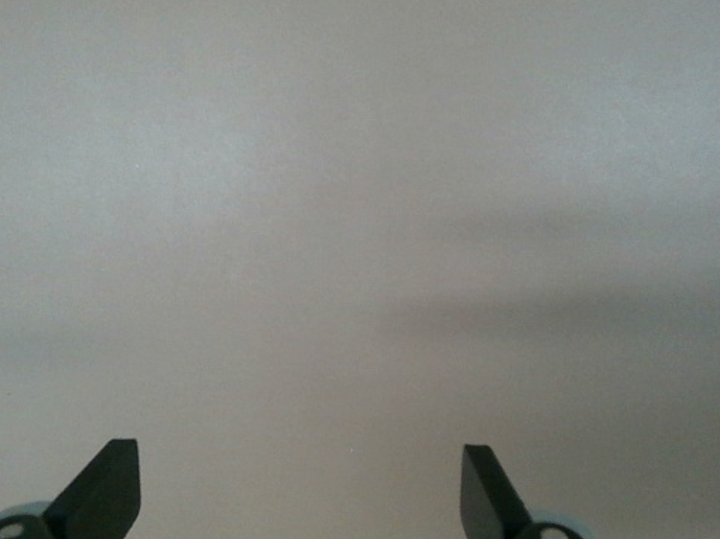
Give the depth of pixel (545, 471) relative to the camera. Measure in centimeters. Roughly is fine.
54 centimeters.
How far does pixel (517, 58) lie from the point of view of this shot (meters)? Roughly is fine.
0.50 meters.
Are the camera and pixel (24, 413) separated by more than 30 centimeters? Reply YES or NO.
YES.
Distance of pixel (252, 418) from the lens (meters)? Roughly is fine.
0.54 meters.
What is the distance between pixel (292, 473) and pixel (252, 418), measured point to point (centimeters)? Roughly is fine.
7 centimeters.
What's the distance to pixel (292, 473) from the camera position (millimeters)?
542 millimeters.
